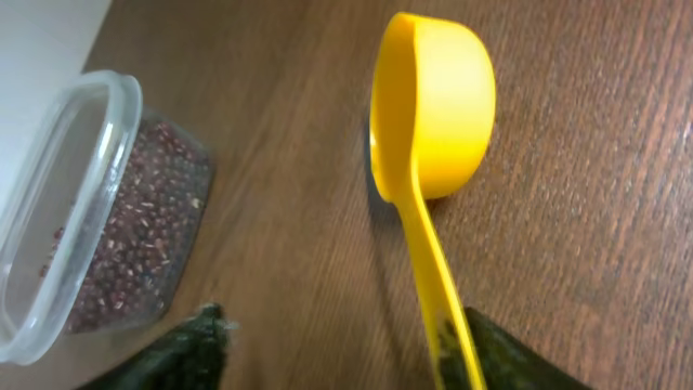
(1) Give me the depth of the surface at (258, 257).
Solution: 7.8 in
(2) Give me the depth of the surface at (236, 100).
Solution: 9.9 in
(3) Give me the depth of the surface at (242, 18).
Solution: 11.1 in
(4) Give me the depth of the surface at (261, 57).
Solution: 9.9 in
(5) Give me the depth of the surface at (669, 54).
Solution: 4.7 in
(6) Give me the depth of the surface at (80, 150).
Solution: 9.7 in
